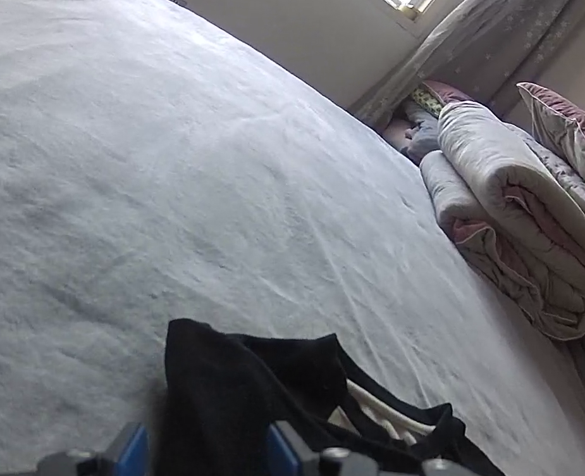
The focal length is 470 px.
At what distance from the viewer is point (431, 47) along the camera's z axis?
2067 mm

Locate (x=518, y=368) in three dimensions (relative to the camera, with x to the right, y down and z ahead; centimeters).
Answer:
(37.5, 19.0, 68.7)

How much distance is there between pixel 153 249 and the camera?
0.991ft

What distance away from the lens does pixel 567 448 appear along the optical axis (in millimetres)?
605

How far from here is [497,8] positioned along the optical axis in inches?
78.02

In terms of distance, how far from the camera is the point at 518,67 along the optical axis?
7.195 ft

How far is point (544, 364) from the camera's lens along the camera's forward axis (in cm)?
82.9

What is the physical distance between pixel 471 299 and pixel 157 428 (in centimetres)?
66.7

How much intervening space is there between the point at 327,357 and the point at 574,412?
0.743 m

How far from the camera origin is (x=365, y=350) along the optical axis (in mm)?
389

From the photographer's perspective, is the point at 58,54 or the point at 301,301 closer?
the point at 301,301

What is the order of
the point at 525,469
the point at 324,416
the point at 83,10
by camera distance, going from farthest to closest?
the point at 83,10 > the point at 525,469 > the point at 324,416

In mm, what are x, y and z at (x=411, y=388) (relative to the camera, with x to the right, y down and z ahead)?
(109, 129, 397)

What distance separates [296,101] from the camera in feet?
3.283

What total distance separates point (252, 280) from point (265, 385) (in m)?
0.137

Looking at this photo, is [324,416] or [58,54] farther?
[58,54]

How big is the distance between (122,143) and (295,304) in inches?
7.94

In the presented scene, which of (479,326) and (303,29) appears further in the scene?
(303,29)

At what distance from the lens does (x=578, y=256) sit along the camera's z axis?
0.972 m

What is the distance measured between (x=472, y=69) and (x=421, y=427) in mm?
2278

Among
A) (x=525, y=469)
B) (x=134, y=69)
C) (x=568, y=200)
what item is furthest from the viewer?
(x=568, y=200)

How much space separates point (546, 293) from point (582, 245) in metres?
0.147

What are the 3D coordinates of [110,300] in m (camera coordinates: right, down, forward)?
(-0.099, 0.033, 0.244)
